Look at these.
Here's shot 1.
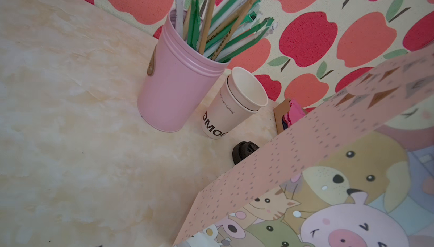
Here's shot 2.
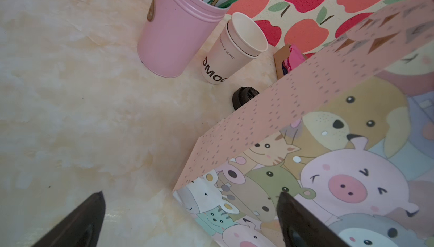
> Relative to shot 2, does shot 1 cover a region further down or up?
Up
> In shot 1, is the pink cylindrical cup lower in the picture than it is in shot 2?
Yes
